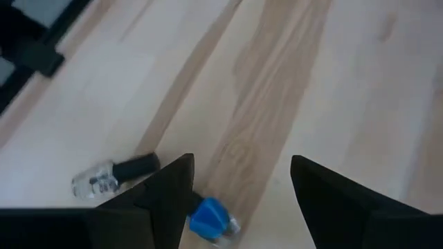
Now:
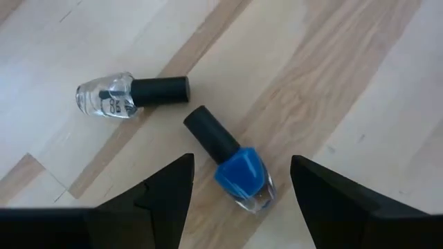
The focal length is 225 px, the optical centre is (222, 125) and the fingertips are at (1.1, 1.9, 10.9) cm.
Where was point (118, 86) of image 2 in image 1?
[103, 171]
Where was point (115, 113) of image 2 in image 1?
[104, 191]
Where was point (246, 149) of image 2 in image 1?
[210, 199]
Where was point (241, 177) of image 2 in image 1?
[209, 222]
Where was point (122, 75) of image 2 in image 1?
[106, 163]
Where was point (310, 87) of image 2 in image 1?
[250, 138]
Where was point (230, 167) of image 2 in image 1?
[199, 216]
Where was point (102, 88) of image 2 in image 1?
[91, 176]
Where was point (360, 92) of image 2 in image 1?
[286, 136]
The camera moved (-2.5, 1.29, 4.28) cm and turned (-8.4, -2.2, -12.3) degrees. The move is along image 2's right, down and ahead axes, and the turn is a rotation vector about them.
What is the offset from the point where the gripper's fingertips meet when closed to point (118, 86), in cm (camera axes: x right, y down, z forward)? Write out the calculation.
Match in image 1: (103, 171)
Lens distortion: small
Without the rotation = (103, 171) rotated by (8.4, 2.2, 12.3) degrees = (112, 113)
Shift in y = 113 - 86 = 27 px
Pixels from centre = 113 - 125 = -12 px
Depth = (focal length * move down - pixels from centre * move ahead) / shift = (225 * 1.29 - (-12) * 4.28) / 27 = (290.25 - (-51.36)) / 27 = 341.61 / 27 = 12.7 cm
Right of the camera = (x - centre x) * depth / focal length = (118 - 222) * 12.7 / 225 = -5.9 cm
Down from the camera = (y - centre y) * depth / focal length = (86 - 125) * 12.7 / 225 = -2.2 cm
From the fingertips = (right, down, depth) - fingertips = (-5.9, -2.2, 12.7) - (1.1, 1.9, 10.9) = (-7.0, -4.1, 1.8) cm
Would closing now pinch that exact spot? no
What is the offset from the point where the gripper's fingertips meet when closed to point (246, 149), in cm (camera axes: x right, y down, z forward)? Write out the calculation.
Match in image 1: (210, 199)
Lens distortion: small
Without the rotation = (210, 199) rotated by (8.4, 2.2, 12.3) degrees = (207, 161)
Shift in x = 207 - 246 = -39 px
Pixels from centre = 207 - 222 = -15 px
Depth = (focal length * move right - pixels from centre * move ahead) / shift = (225 * (-2.5) - (-15) * 4.28) / (-39) = (-562.5 - (-64.2)) / (-39) = -498.3 / (-39) = 12.8 cm
Right of the camera = (x - centre x) * depth / focal length = (246 - 222) * 12.8 / 225 = 1.4 cm
Down from the camera = (y - centre y) * depth / focal length = (149 - 125) * 12.8 / 225 = 1.4 cm
From the fingertips = (right, down, depth) - fingertips = (1.4, 1.4, 12.8) - (1.1, 1.9, 10.9) = (0.3, -0.5, 1.9) cm
Would closing now pinch that exact spot? no
